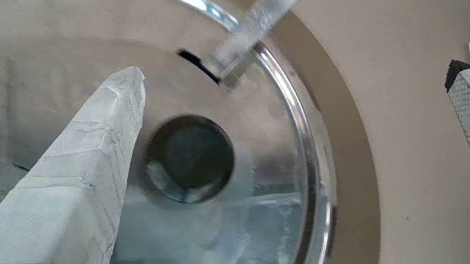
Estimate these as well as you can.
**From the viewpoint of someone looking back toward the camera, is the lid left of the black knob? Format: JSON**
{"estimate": "no"}

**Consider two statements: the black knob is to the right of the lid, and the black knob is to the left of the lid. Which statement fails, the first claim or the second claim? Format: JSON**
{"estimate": "the second claim"}

